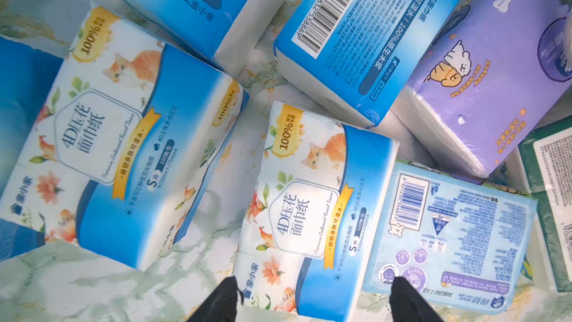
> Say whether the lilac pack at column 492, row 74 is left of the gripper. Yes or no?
no
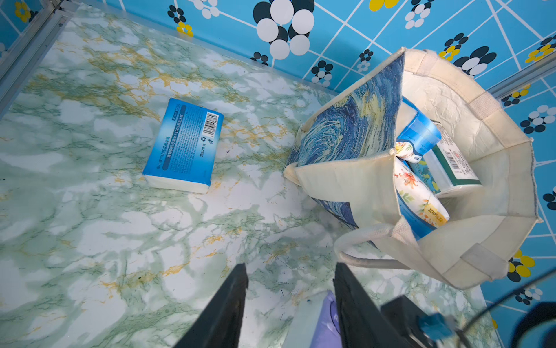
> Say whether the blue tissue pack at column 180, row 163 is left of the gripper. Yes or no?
yes
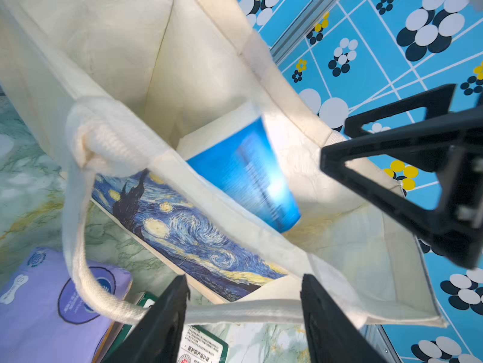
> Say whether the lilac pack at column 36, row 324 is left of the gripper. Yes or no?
yes
